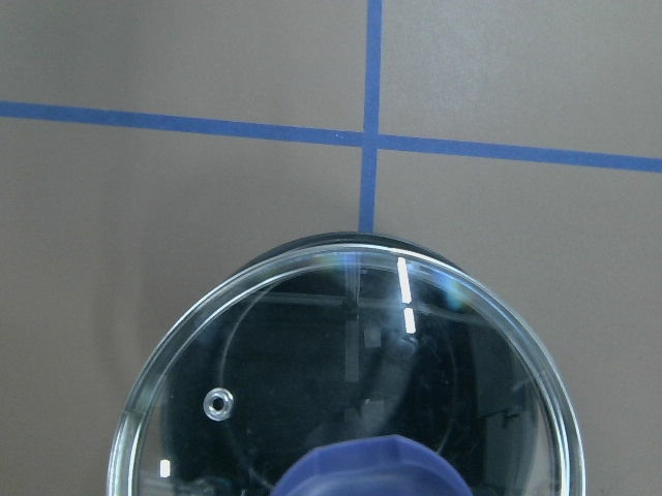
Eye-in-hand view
How far into the scene is the spot at [199, 290], counting from the camera in cm? Use a full sentence. Answer: The range from the camera to the spot at [199, 290] is 30.4 cm.
What's the distance from my viewpoint to the spot at [452, 106] in cm? Tell me briefly. Answer: The spot at [452, 106] sits 32.6 cm from the camera.
Depth to the spot at [451, 110], please. I need it in cm. Use a full sentence. Answer: From where the picture was taken, the spot at [451, 110] is about 32.6 cm away.
What's the camera depth reading for the spot at [519, 285] in cm? Use a full sentence. Answer: The camera's distance to the spot at [519, 285] comes out to 32.1 cm.
Is the spot at [265, 264] nearer the camera than the spot at [244, 141], or is it the reverse? Use a full sentence. Answer: Comparing the spot at [265, 264] with the spot at [244, 141], the nearer to the camera is the spot at [265, 264].
Estimate the distance that separates the spot at [199, 290] and the spot at [244, 141]. I need it in cm. Use a full sentence. Answer: The vector from the spot at [199, 290] to the spot at [244, 141] has a length of 10.2 cm.
How far away from the viewer does the spot at [13, 421] sit in cm? Tell me briefly. Answer: The depth at the spot at [13, 421] is 29.0 cm.
Measure how far the spot at [265, 264] and the spot at [13, 421] are from each other. I need it in cm. Use a full sentence. Answer: The segment joining the spot at [265, 264] and the spot at [13, 421] has a length of 20.5 cm.
